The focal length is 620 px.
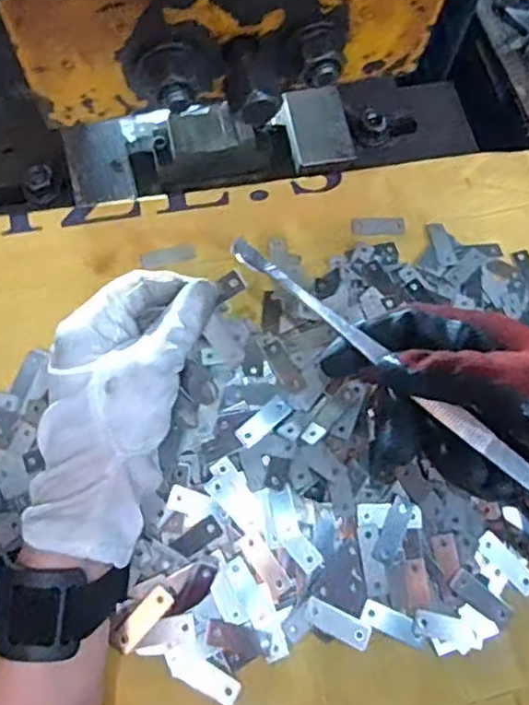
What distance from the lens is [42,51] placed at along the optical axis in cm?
21.7

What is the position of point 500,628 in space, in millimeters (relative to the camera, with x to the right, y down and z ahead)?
(123, 142, 341)

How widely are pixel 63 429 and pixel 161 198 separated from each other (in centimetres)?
18.5

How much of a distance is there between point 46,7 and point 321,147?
251 millimetres

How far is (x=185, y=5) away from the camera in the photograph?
0.696ft

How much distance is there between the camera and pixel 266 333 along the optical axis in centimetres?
38.6

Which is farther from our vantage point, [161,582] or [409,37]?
[161,582]

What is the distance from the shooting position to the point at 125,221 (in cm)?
39.7

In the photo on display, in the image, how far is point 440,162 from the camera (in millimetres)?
429

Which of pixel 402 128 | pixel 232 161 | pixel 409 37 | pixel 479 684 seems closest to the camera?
pixel 409 37

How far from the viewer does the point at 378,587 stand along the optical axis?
345 mm

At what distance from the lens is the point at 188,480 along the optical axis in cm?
34.6

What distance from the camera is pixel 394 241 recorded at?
0.416 meters

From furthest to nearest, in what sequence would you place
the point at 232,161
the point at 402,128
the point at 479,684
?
the point at 402,128
the point at 232,161
the point at 479,684

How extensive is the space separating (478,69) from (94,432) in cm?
70.1

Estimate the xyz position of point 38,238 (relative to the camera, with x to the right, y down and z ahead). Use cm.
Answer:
(-14.4, -7.4, 38.8)

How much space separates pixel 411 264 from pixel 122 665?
0.936 ft

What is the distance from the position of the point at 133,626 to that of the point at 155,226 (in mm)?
232

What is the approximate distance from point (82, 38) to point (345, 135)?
0.244 metres

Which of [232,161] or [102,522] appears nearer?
[102,522]

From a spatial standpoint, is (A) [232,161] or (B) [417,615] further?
(A) [232,161]

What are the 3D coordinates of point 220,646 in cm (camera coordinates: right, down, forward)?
(-2.3, 14.7, 33.2)

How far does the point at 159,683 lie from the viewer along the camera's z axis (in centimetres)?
32.8
